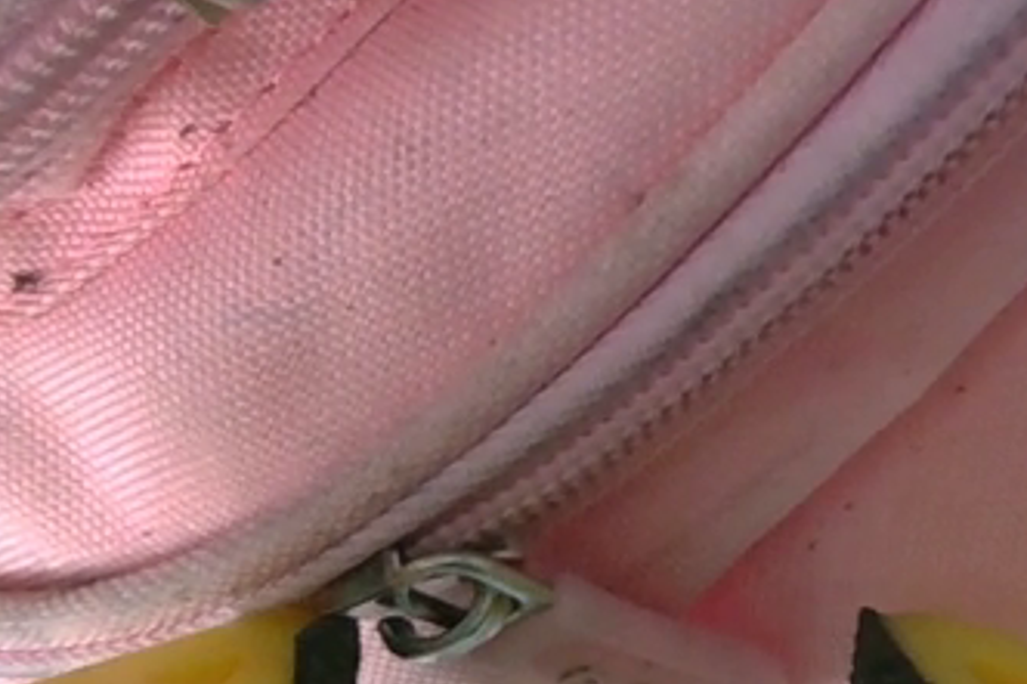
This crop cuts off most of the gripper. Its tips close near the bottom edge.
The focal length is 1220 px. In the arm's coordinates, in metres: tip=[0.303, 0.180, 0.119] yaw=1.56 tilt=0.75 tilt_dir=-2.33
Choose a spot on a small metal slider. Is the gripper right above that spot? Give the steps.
Small metal slider: at (440, 598)
Going straight down, the gripper lands at: (616, 660)
Offset right in the image ≈ -0.009 m
Offset up in the image ≈ 0.006 m
Image right, in the arm's axes = (cos(yaw), sin(yaw)) = (cos(1.56), sin(1.56)) = (0.011, 1.000)
Image up, in the arm's axes = (-sin(yaw), cos(yaw)) = (-1.000, 0.011)
Move = offset right × image right + offset up × image up = -0.009 × (0.011, 1.000) + 0.006 × (-1.000, 0.011) = (-0.006, -0.009) m
Goal = tip + move = (0.303, 0.180) + (-0.006, -0.009) = (0.297, 0.171) m
Distance to move = √((-0.006)² + (-0.009)²) = 0.011 m
Lined up (within 0.02 m)? 0.011 < 0.02, so yes
